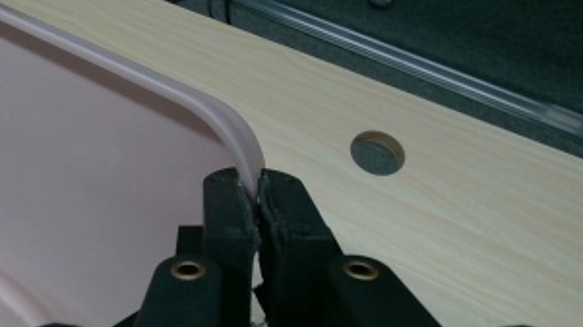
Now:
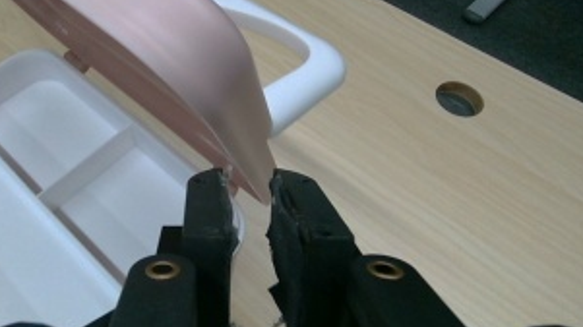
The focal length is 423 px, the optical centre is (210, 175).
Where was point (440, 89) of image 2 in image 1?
[355, 142]
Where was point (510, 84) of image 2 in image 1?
[428, 121]
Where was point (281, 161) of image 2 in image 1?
hidden
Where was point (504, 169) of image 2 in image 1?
[441, 234]
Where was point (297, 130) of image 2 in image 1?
hidden
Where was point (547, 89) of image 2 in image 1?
[467, 120]
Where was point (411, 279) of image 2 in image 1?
on the gripper
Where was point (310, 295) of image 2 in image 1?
on the gripper
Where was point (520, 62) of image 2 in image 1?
[431, 39]
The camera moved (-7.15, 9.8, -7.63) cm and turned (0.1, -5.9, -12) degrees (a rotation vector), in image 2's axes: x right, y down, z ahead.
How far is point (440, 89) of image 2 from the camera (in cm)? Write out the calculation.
In image 1: (355, 142)
Lens distortion: small
Without the rotation = (355, 142) rotated by (-0.1, 5.9, 12) degrees = (409, 178)
Shift in y = 178 - 89 = 89 px
Pixels from centre = 178 - 175 = 3 px
Depth = (focal length * move down - pixels from centre * move ahead) / shift = (423 * 9.8 - 3 * (-7.63)) / 89 = (4145.4 - (-22.89)) / 89 = 4168.29 / 89 = 46.8 cm
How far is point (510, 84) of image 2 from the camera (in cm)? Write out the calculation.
In image 1: (428, 121)
Lens distortion: small
Without the rotation = (428, 121) rotated by (-0.1, 5.9, 12) degrees = (493, 173)
Shift in y = 173 - 84 = 89 px
Pixels from centre = 173 - 175 = -2 px
Depth = (focal length * move down - pixels from centre * move ahead) / shift = (423 * 9.8 - (-2) * (-7.63)) / 89 = (4145.4 - 15.26) / 89 = 4130.14 / 89 = 46.4 cm
